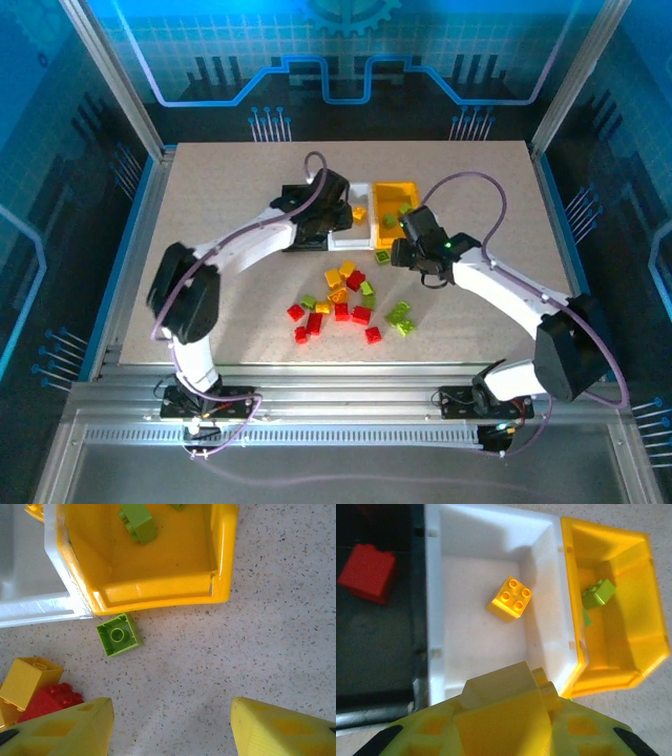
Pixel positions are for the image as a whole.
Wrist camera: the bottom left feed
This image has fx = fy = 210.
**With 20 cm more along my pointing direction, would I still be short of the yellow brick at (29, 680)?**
No

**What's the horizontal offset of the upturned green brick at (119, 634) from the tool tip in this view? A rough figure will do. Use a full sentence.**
Lining my fingers up with the upturned green brick at (119, 634) takes a sideways move of 5 cm left.

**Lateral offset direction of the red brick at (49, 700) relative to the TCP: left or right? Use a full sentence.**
Relative to the gripper, the red brick at (49, 700) is on the left.

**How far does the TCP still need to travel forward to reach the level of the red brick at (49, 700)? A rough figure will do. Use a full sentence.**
Measured along the approach axis, the fingertips are short of the red brick at (49, 700) by 7 cm.

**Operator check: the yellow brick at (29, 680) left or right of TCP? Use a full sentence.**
With respect to the fingers, the yellow brick at (29, 680) is located on the left.

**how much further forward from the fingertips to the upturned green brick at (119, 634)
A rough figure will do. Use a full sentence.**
Moving straight along its axis, the tool tip reaches the level of the upturned green brick at (119, 634) after 10 cm.

